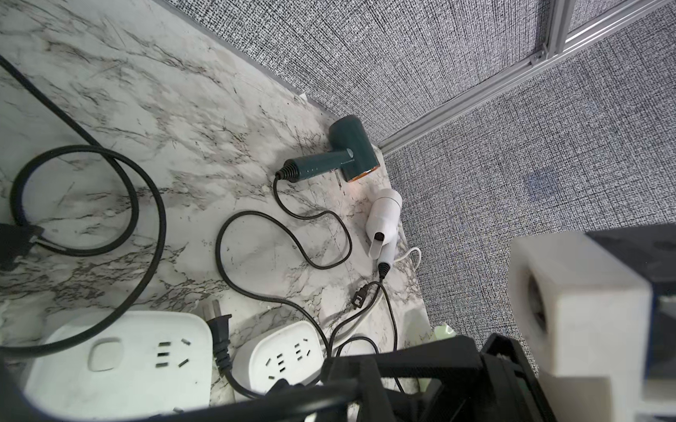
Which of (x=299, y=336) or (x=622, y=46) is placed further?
(x=622, y=46)

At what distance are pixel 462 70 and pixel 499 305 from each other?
1.808 ft

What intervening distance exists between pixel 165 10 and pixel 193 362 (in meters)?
0.359

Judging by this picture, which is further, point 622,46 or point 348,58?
point 622,46

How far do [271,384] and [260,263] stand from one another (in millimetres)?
120

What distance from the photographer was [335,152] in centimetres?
46.4

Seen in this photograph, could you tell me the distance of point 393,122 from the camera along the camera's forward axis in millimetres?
756

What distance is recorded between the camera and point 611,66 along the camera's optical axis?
22.35 inches

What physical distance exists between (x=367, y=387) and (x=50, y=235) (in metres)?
0.230

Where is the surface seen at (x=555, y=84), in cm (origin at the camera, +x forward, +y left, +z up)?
(62.0, -52.3, 28.5)

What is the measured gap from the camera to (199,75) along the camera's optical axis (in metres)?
0.328

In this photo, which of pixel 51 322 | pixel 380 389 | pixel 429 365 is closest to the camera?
pixel 380 389

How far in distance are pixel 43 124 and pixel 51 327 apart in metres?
0.133

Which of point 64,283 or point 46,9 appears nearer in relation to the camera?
point 64,283

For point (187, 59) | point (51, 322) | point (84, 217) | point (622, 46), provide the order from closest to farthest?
1. point (51, 322)
2. point (84, 217)
3. point (187, 59)
4. point (622, 46)

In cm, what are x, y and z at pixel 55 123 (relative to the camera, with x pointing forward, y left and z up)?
(20.3, 20.7, 6.0)

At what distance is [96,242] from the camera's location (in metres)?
0.198

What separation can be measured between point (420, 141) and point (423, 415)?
2.501 ft

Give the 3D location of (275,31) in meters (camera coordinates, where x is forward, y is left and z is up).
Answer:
(0.431, 0.099, 0.267)

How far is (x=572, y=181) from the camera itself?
58.3 cm

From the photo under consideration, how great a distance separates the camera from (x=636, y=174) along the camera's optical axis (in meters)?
0.526

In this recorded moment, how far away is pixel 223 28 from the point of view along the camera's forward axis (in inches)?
15.77

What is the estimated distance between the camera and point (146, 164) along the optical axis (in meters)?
0.244
